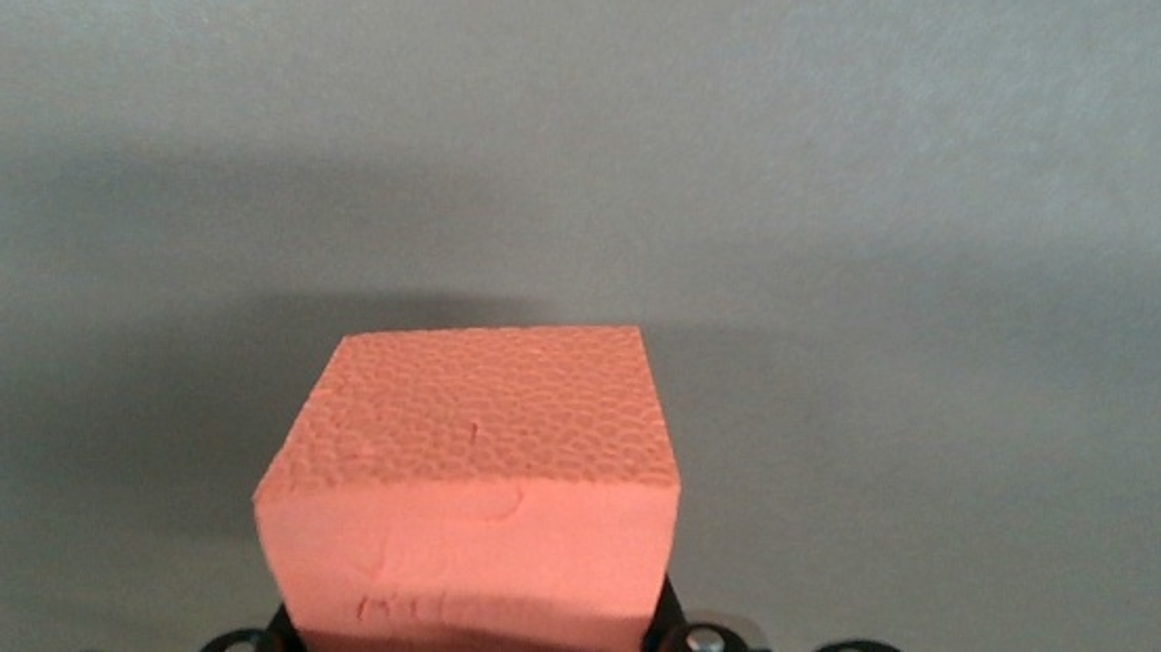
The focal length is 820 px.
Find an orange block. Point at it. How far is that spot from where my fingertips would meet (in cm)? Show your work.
Where the fingertips would meet: at (490, 566), depth ≈ 16.4 cm
Orange block: at (465, 503), depth ≈ 11.3 cm
Forward = object depth − fingertip depth = 11.3 − 16.4 = -5.1 cm
Right of the fingertips ≈ 0.0 cm
Down from the fingertips ≈ -2.7 cm
Total distance = √(forward² + right² + down²) = √((-5.1)² + 0.0² + (-2.7)²) = 5.8 cm
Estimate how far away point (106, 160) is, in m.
0.226
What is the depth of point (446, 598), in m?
0.118
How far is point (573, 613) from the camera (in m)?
0.119
